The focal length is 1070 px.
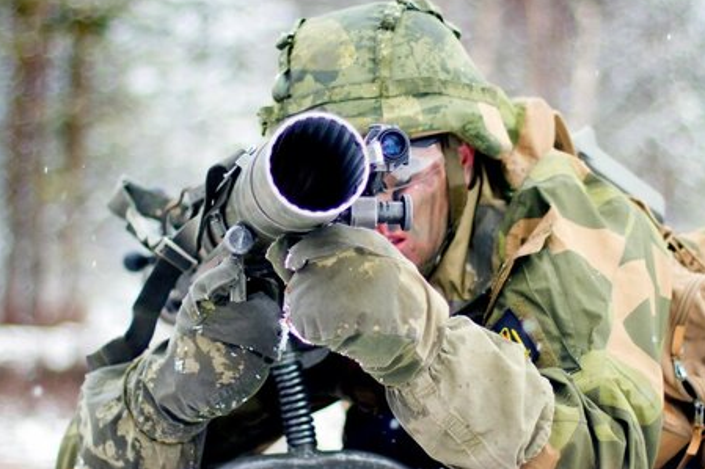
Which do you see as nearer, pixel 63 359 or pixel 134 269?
pixel 134 269

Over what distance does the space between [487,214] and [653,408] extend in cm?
71

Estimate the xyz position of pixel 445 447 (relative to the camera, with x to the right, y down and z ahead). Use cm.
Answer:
(17, 38, 191)

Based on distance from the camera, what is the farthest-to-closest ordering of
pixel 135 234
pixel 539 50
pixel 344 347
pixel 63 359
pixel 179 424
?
pixel 539 50, pixel 63 359, pixel 135 234, pixel 179 424, pixel 344 347

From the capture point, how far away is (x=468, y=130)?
262 centimetres

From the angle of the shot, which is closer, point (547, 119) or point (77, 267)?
point (547, 119)

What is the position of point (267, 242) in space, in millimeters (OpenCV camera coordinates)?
(-139, 13, 1760)

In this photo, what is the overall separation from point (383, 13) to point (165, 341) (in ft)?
3.20

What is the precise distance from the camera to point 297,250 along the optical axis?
1.69 metres

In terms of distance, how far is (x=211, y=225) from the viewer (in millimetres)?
2052

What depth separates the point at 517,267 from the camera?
2.33 m

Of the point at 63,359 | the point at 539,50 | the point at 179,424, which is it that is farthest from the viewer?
the point at 539,50

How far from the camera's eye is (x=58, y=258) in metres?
14.5

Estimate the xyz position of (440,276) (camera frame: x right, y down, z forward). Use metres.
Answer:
(0.21, 0.10, 2.56)

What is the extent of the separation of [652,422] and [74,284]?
13.3 meters

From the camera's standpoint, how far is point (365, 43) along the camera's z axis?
262 centimetres

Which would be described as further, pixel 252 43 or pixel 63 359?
pixel 252 43

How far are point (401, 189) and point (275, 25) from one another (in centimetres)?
1166

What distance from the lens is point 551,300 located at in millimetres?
2196

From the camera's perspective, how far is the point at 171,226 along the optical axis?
2.96m

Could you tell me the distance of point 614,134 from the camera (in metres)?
13.4

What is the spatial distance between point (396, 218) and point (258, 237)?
229 mm

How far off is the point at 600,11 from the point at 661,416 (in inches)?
445
